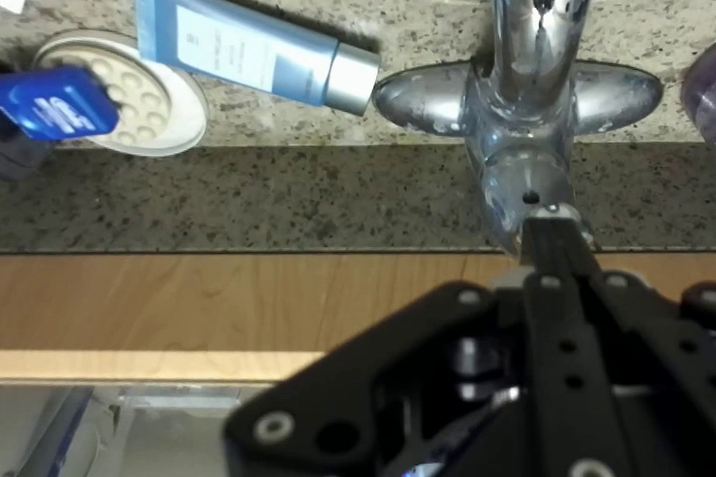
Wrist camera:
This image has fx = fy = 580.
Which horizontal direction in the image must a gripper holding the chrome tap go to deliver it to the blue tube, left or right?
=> left
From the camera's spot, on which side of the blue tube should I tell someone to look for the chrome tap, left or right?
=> right
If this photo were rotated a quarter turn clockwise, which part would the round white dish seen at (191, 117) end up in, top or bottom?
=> top
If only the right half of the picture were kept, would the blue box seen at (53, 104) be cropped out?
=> yes
